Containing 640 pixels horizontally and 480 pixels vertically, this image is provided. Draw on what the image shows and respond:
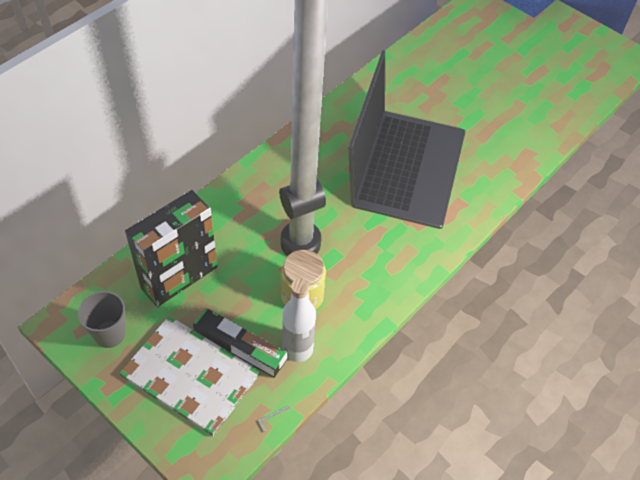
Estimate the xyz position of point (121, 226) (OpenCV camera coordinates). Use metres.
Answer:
(-0.485, -0.033, 1.942)

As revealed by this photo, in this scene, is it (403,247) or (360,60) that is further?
(360,60)

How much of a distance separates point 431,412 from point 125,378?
3.120 feet

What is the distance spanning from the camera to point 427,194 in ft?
5.817

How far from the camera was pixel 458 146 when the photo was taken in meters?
1.859

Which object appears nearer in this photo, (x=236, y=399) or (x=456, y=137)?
(x=236, y=399)

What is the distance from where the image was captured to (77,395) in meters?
2.131

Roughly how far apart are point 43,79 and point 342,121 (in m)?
0.713

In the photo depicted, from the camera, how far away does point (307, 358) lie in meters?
1.540

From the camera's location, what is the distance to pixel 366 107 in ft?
5.489

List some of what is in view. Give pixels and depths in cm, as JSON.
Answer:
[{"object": "bottle", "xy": [298, 323], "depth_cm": 141.9}, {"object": "laptop", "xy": [401, 161], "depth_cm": 182.4}]

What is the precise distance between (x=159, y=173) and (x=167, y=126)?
13.9 cm

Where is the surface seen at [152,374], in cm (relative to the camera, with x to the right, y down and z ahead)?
(-31.5, 25.3, 149.6)

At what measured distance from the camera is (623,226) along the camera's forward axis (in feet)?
8.311

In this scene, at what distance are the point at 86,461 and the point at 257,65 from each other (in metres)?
1.093

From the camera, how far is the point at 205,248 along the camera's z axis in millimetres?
1569

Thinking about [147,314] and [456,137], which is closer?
[147,314]

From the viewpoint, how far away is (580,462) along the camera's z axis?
6.828ft
